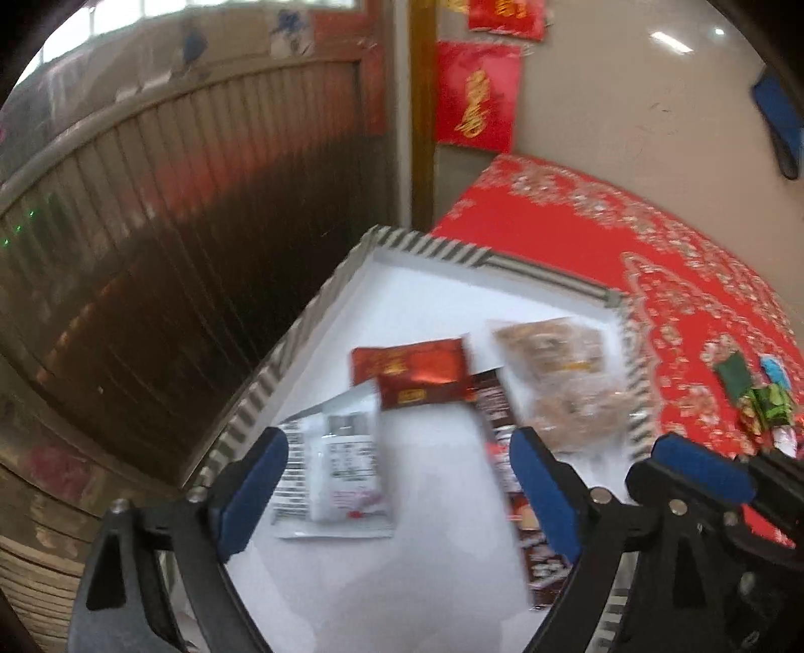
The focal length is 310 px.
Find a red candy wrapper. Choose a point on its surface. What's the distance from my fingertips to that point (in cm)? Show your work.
Where the fingertips would meet: at (396, 425), depth: about 13.1 cm
Red candy wrapper: at (422, 372), depth: about 17.2 cm
Ahead = object depth - fingertip depth = 17.2 - 13.1 = 4.1 cm
Right of the fingertips: about 1.4 cm
Down from the fingertips: about -1.9 cm
Total distance = sqrt(ahead^2 + right^2 + down^2) = sqrt(4.1^2 + 1.4^2 + (-1.9)^2) = 4.7 cm
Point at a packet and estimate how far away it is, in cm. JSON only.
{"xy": [330, 493], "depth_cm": 13.5}
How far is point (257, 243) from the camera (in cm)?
36.6
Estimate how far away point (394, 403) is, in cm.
17.5
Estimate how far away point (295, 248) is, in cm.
44.2
